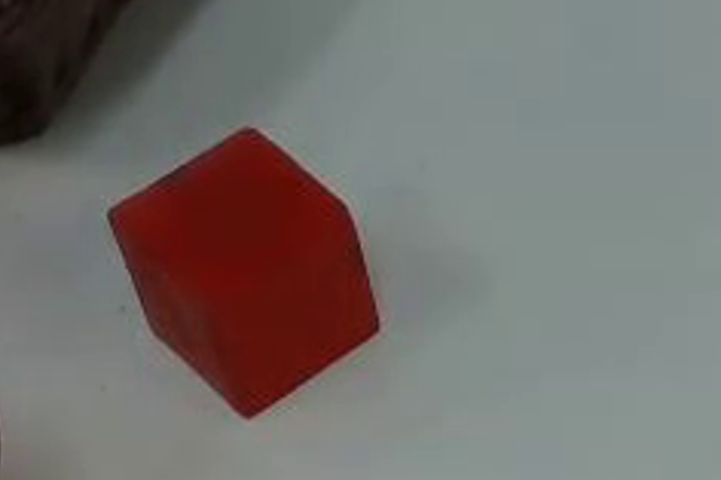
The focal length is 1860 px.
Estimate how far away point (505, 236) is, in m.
0.55
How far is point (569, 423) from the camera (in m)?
0.50
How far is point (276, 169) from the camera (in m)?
0.51
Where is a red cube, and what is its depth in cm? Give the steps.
Position in the image: (242, 252)
Edges: (182, 168), (318, 371)
Apparent size = sqrt((318 - 182)^2 + (371 - 168)^2) = 244 px
True size ≈ 6.6 cm
Distance from the camera = focal length * true size / apparent size = 1860 * 6.6 / 244 = 50.3 cm
